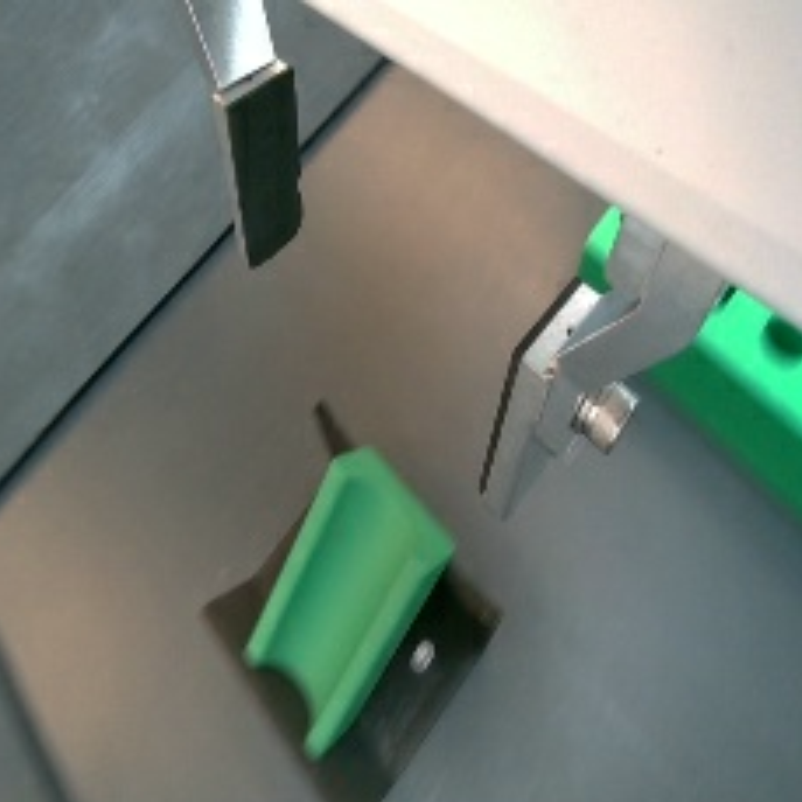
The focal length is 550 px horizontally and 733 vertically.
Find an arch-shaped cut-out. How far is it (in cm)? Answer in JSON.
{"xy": [365, 555], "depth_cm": 26.8}
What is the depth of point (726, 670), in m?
0.288
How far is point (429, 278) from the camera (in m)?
0.382
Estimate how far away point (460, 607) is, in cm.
28.3
